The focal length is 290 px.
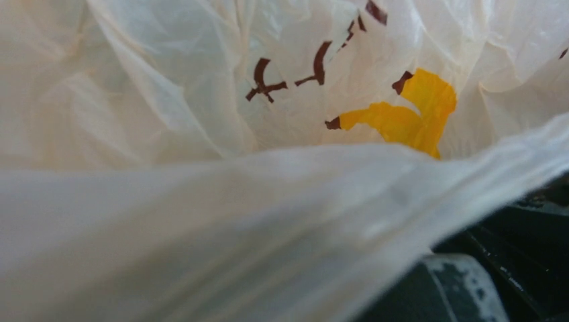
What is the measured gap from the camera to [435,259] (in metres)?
0.033

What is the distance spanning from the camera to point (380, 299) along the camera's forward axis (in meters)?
0.031

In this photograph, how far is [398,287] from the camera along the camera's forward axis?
0.102 feet

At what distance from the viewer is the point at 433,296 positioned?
0.100ft

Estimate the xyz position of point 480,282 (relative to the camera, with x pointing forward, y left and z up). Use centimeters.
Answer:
(3.2, -2.1, -1.3)

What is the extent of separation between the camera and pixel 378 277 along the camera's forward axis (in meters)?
0.032

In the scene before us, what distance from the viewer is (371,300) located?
1.20 inches

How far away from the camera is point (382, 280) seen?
1.26 inches

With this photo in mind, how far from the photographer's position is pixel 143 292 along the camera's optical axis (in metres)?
0.031

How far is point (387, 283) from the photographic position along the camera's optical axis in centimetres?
3.2
